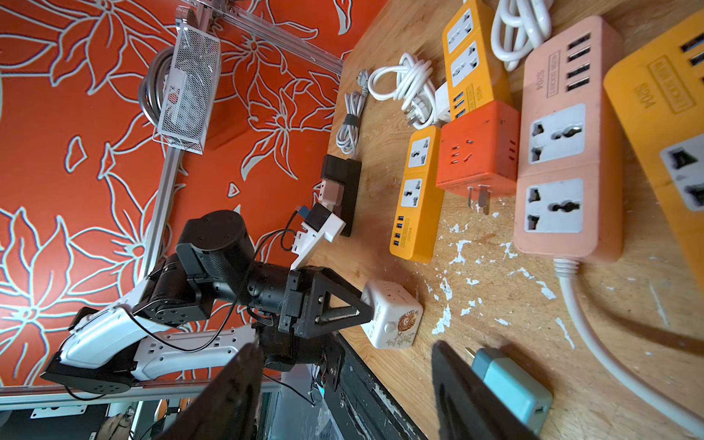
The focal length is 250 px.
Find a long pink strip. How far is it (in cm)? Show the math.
Location: (564, 152)
Edges: (568, 257), (569, 28)
Size in pixels = sqrt((569 - 568)^2 + (257 - 28)^2) = 229 px
Real size ≈ 15.4 cm
Distance = focal length * real size / size in pixels = 250 * 15.4 / 229 = 16.8 cm
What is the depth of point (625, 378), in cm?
13.5
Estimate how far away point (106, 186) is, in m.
0.62
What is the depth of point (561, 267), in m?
0.17
